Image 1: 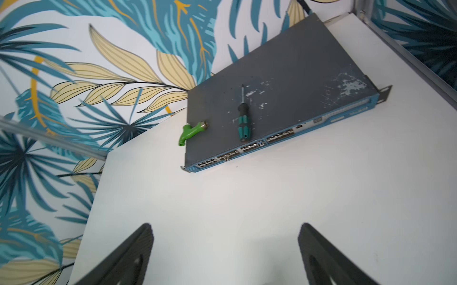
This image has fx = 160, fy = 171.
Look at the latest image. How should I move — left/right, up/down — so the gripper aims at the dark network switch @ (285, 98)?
Right by 13 cm and up by 0 cm.

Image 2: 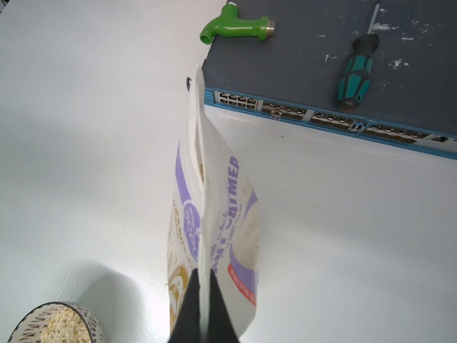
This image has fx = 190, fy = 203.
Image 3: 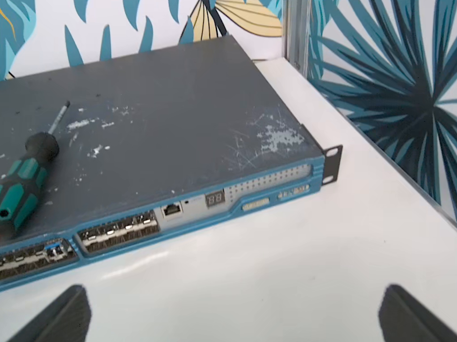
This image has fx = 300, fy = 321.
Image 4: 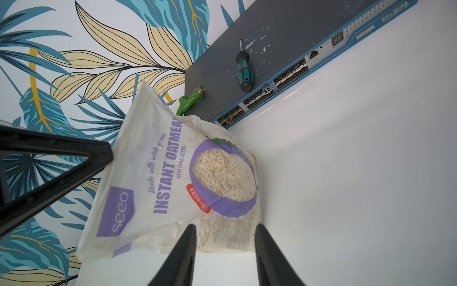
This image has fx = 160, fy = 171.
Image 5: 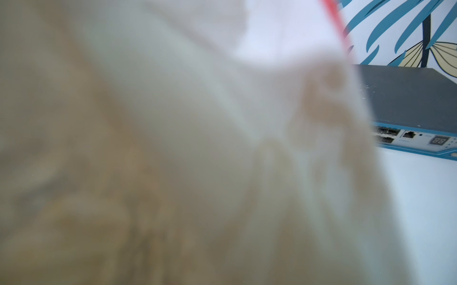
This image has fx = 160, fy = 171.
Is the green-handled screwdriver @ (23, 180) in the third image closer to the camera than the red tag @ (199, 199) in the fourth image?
Nope.

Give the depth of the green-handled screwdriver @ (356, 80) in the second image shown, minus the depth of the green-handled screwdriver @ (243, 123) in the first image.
-15 cm.

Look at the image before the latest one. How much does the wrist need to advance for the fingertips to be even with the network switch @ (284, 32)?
30 cm.

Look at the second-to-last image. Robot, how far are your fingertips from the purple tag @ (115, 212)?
8 cm.

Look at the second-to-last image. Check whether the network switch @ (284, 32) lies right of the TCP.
Yep.

